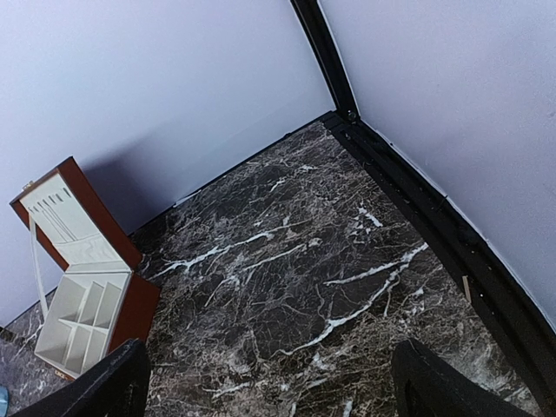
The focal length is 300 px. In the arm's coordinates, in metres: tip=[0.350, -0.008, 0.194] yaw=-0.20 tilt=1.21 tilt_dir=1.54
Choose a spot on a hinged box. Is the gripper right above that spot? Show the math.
Hinged box: at (102, 306)
Going straight down, the gripper lands at: (360, 394)
Gap right in the image ≈ -0.363 m
Gap up in the image ≈ 0.128 m
Image right, in the arm's axes = (cos(yaw), sin(yaw)) = (cos(-0.20), sin(-0.20)) = (0.980, -0.199)
Image up, in the arm's axes = (-sin(yaw), cos(yaw)) = (0.199, 0.980)
Move = gap right × image right + gap up × image up = -0.363 × (0.980, -0.199) + 0.128 × (0.199, 0.980) = (-0.330, 0.198) m
Goal = tip + move = (0.350, -0.008) + (-0.330, 0.198) = (0.020, 0.190) m
Distance to move = √((-0.330)² + 0.198²) = 0.385 m
Lined up (within 0.02 m)? 0.385 ≥ 0.02, so no
